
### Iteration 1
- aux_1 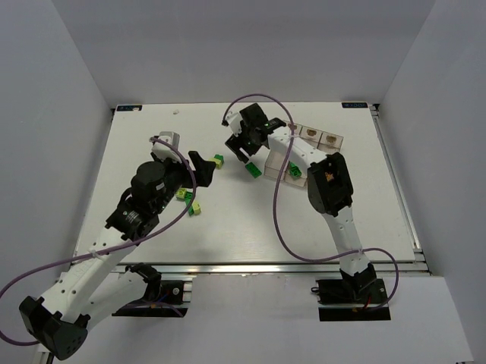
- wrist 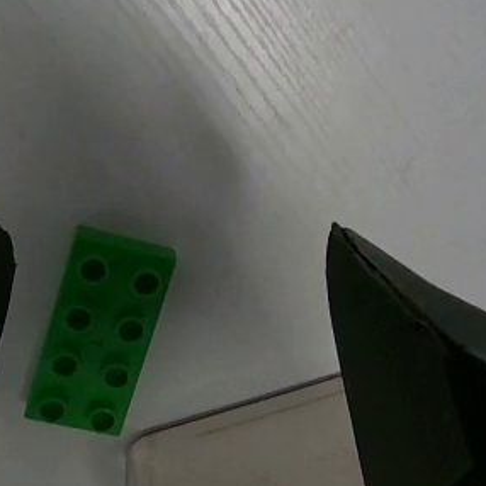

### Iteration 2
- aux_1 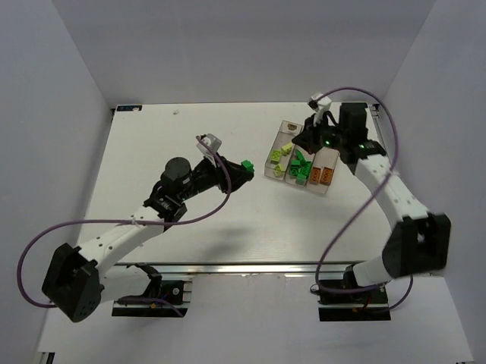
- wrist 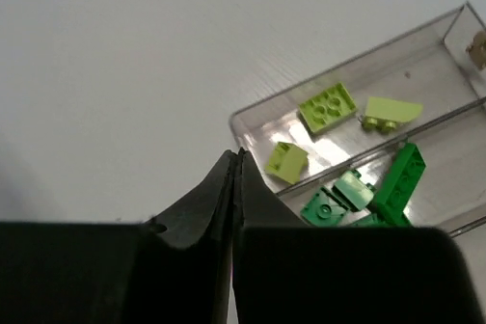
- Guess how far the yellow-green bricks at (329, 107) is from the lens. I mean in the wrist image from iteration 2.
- 352 mm
